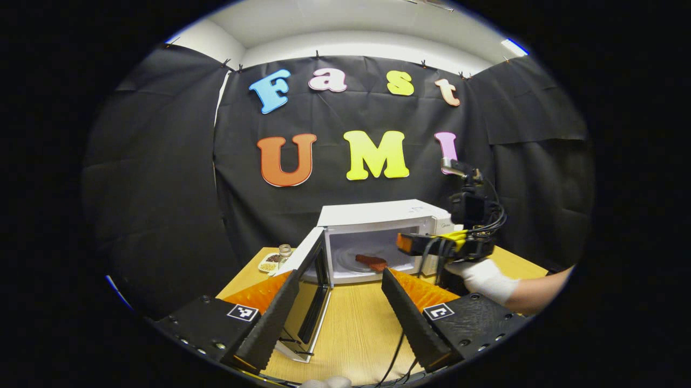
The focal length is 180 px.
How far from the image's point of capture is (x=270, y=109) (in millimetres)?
788

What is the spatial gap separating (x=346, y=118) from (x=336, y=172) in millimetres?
346

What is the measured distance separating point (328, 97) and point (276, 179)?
59.9cm

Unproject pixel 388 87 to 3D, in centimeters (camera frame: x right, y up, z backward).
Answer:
(28.5, 78.2, -84.9)

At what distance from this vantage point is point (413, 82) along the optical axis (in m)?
0.85

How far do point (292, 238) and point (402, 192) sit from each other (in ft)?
2.15

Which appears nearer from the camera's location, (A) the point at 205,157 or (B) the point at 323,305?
(B) the point at 323,305

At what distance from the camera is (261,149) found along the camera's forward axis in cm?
79.7

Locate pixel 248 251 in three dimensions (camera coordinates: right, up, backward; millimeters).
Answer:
(-537, -353, -825)

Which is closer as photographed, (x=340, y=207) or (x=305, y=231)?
(x=340, y=207)

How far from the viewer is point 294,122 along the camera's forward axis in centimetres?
82.0

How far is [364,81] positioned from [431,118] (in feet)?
1.59

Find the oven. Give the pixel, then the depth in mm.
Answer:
(378, 237), 641 mm

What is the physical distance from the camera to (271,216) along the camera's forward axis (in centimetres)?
82.6

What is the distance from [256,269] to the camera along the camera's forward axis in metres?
0.55

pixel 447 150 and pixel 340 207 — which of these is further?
pixel 447 150

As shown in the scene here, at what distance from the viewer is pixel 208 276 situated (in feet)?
1.95

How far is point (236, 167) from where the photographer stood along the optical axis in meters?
0.77

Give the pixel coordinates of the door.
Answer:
(305, 285)
